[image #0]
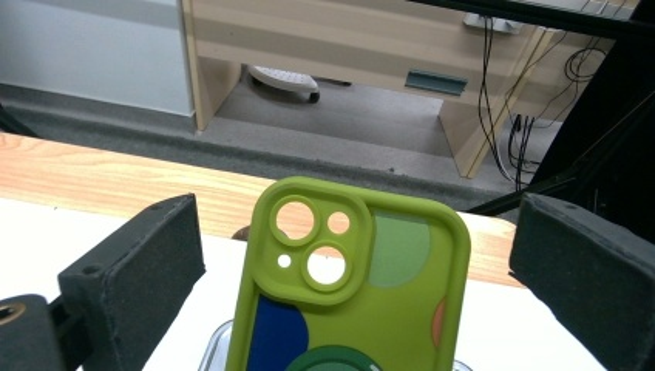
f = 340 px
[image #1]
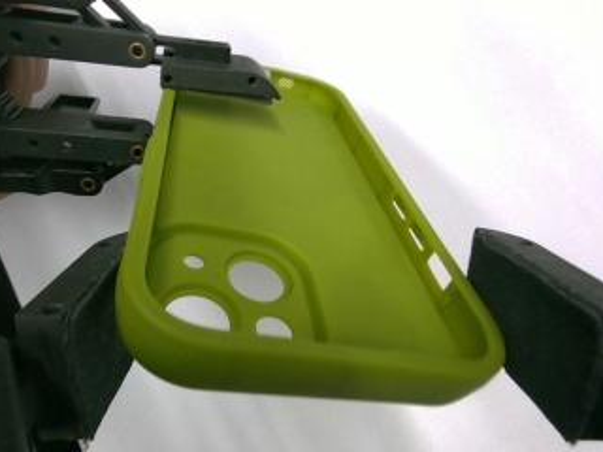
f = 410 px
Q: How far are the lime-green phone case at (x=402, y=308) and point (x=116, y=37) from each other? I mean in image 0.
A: 145.0 centimetres
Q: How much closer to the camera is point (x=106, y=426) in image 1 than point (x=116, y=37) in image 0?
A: 99.7 centimetres
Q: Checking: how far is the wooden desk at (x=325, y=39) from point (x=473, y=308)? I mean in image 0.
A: 110.8 centimetres
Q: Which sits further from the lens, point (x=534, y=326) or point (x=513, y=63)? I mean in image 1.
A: Point (x=513, y=63)
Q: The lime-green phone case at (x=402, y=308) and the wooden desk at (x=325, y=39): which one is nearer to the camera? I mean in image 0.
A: The lime-green phone case
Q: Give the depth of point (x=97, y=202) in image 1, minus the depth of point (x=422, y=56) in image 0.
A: -94.6 centimetres
